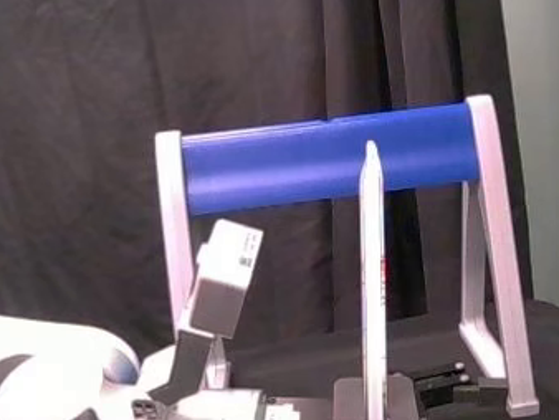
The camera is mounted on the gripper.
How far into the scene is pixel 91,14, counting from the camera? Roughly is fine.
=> about 1.24 m
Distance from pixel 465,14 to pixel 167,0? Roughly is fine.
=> about 0.60 m
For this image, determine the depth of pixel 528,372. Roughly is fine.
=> about 0.57 m
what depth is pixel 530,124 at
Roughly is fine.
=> about 1.29 m
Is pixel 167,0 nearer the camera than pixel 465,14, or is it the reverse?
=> pixel 465,14
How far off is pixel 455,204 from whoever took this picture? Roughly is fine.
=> about 0.92 m
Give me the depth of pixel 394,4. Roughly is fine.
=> about 0.96 m
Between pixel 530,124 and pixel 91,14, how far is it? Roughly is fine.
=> about 0.89 m
